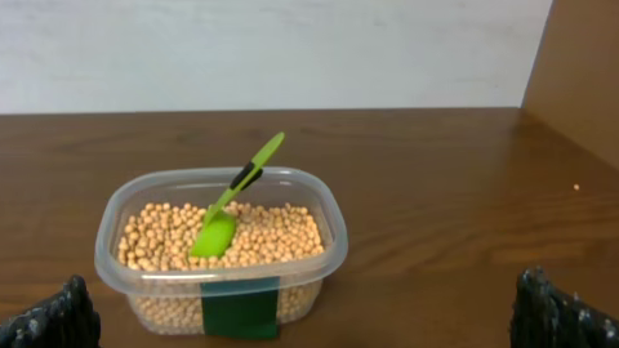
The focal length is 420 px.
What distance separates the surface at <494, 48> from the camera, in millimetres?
648 mm
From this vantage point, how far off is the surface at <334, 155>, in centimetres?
51.2 cm
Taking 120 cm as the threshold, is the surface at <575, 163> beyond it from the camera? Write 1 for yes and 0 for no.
0
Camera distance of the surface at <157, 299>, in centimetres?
25.0 cm
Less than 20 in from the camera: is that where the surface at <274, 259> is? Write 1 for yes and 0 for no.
1
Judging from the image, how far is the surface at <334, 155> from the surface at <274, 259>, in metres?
0.249 m
